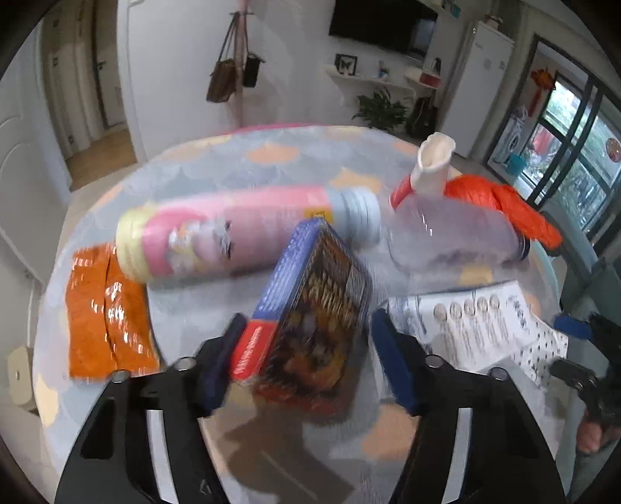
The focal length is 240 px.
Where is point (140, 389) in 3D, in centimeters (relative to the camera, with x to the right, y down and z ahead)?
(-5.8, 4.6, 5.7)

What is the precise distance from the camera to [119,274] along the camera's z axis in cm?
12.4

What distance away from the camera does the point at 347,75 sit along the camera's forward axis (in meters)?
1.416

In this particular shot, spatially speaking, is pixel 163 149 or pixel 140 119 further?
pixel 163 149

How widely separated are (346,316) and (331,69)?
1.887 meters

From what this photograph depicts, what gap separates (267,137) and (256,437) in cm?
28.1

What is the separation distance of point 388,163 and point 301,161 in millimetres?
104

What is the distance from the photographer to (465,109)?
1791 millimetres

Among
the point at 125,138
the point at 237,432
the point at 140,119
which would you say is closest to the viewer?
the point at 237,432

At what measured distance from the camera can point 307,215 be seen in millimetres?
127

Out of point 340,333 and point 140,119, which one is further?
point 140,119

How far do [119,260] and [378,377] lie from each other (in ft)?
0.518

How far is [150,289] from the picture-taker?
0.132 m

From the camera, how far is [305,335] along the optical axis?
0.295 feet

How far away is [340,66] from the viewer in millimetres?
1366

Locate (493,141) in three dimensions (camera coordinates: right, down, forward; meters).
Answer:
(2.331, -1.457, 2.093)

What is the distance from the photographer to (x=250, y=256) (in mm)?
122
